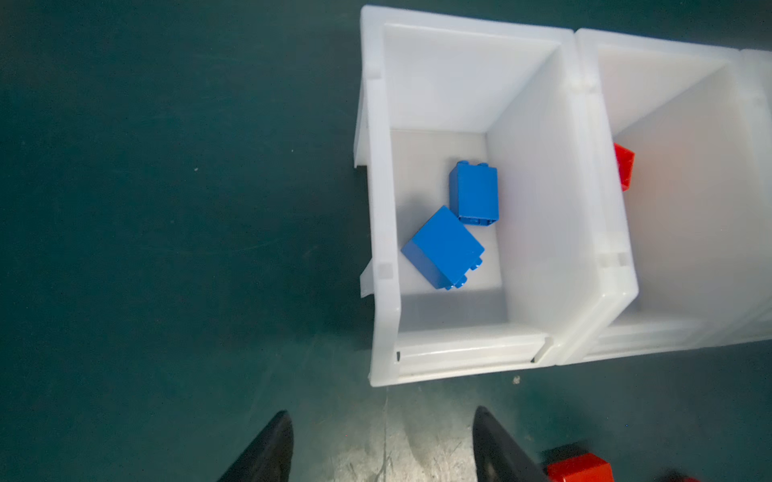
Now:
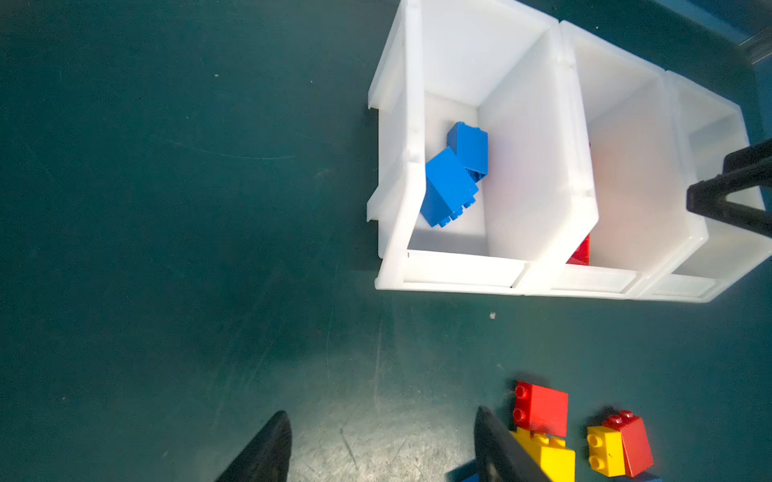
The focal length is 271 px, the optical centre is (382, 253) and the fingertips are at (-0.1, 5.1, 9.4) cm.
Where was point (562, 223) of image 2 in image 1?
[589, 300]
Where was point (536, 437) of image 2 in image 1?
out of view
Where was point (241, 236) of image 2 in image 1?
[234, 334]
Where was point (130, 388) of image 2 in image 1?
out of view
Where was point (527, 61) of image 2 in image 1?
[537, 83]
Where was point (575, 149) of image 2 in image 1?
[601, 204]
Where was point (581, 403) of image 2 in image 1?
[632, 472]
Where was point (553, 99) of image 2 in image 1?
[569, 139]
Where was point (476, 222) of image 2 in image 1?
[490, 272]
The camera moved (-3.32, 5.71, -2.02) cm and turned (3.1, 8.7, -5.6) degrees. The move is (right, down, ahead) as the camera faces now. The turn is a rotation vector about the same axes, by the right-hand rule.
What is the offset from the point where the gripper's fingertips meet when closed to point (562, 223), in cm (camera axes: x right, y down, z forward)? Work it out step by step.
Match in image 1: (589, 300)
Lens distortion: small
Corrected for the turn = (589, 300) rotated by (-3.1, -8.7, 5.6) degrees = (527, 327)
Disparity in y = 327 - 223 = 104 px
Pixels from centre = 327 - 253 = 74 px
Depth = (focal length * move down - pixels from centre * move ahead) / disparity = (271 * 5.71 - 74 * (-2.02)) / 104 = (1547.41 - (-149.48)) / 104 = 1696.89 / 104 = 16.3 cm
Right of the camera = (x - centre x) * depth / focal length = (562 - 382) * 16.3 / 271 = 10.8 cm
Down from the camera = (y - centre y) * depth / focal length = (223 - 253) * 16.3 / 271 = -1.8 cm
From the fingertips = (right, down, depth) - fingertips = (10.8, -1.8, 16.3) - (-0.1, 5.1, 9.4) = (10.9, -6.9, 6.9) cm
Is that point where the fingertips would close? no
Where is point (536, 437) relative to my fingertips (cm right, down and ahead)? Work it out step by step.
Match in image 1: out of view, so can't triangulate
Estimated depth ~ 19.8 cm
Right of the camera ~ 11.3 cm
Down from the camera ~ 12.5 cm
From the fingertips = (right, down, depth) - fingertips = (11.3, 12.5, 19.8) - (-0.1, 5.1, 9.4) = (11.4, 7.4, 10.4) cm
Is that point where the fingertips would close? no
